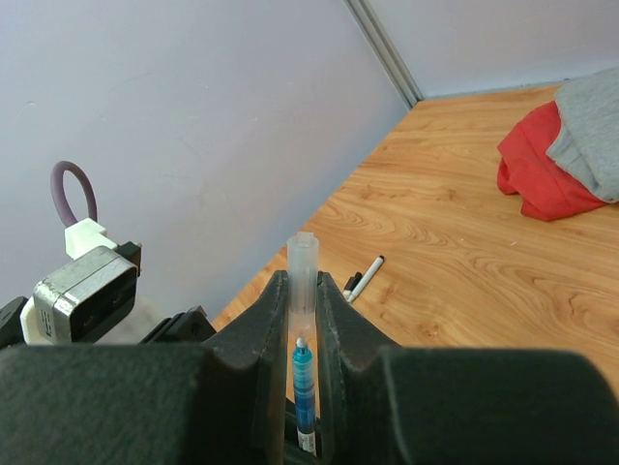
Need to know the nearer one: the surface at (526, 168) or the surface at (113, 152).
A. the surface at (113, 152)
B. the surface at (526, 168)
B. the surface at (526, 168)
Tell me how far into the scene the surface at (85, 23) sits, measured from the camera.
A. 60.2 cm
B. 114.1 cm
A. 60.2 cm
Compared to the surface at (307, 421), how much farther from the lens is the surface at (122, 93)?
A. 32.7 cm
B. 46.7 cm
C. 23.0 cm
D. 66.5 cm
B. 46.7 cm
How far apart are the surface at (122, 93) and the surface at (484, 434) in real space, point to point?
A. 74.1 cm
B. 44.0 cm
A. 74.1 cm
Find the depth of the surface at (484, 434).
3.0 cm
